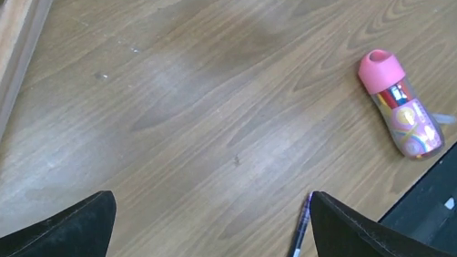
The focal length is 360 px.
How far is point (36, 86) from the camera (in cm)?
30.7
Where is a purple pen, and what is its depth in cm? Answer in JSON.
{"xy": [303, 219], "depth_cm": 38.0}
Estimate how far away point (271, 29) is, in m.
0.383
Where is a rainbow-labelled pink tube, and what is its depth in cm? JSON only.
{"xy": [415, 131], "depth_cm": 39.3}
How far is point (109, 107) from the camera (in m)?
0.326
